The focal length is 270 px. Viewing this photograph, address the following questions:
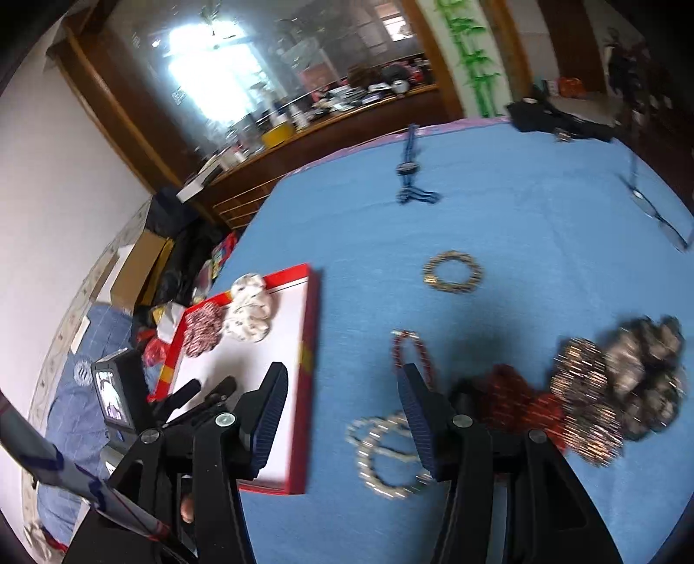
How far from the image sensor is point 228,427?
0.071 metres

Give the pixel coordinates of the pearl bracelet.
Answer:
(382, 456)

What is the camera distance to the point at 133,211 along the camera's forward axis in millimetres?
1224

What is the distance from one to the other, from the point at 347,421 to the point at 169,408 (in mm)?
204

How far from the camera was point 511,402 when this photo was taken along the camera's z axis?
5.57 inches

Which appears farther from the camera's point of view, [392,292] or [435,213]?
[435,213]

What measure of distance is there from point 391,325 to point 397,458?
5.13 inches

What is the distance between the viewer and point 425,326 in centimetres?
24.5

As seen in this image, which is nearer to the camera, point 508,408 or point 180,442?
point 180,442

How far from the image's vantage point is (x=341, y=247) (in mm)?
379

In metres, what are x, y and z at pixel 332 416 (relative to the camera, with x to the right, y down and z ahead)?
(-0.009, 0.108, 0.229)

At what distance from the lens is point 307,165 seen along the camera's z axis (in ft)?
2.257

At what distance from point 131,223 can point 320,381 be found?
1.700 metres

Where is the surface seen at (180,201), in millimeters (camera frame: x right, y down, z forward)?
(-855, -519, 1152)

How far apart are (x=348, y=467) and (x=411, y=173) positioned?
44.7 cm

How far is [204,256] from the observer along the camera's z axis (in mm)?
1117

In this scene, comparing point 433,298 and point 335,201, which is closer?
point 433,298

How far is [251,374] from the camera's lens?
0.960 ft
